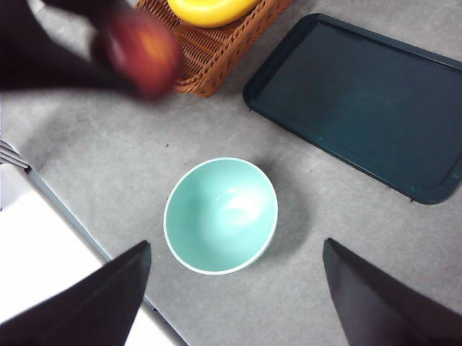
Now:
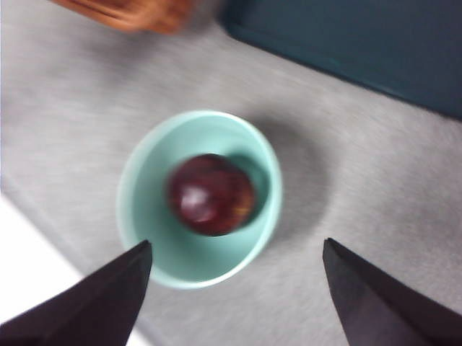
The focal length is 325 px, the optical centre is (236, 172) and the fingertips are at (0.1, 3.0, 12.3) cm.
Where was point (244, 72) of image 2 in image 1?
[255, 133]
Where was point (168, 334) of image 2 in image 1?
[177, 318]
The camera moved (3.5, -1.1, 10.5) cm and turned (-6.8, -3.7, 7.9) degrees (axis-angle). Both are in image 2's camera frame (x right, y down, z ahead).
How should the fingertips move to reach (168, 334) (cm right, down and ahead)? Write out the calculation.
In image 1: (177, 318)
Lens distortion: small
Without the rotation = (177, 318) rotated by (6.8, 3.7, -7.9) degrees = (217, 278)
Shift in y = 278 - 334 = -56 px
Pixels from centre = 278 - 172 = 106 px
Depth = (focal length * move down - pixels from centre * move ahead) / shift = (325 * (-1.1) - 106 * 10.5) / (-56) = (-357.5 - 1113) / (-56) = -1470.5 / (-56) = 26.3 cm
Right of the camera = (x - centre x) * depth / focal length = (168 - 236) * 26.3 / 325 = -5.5 cm
Down from the camera = (y - centre y) * depth / focal length = (334 - 172) * 26.3 / 325 = 13.1 cm
Offset = (right, down, depth) - fingertips = (-5.5, 13.1, 26.3) - (0.1, 3.0, 12.3) = (-5.6, 10.1, 14.0) cm
Between the fingers? no
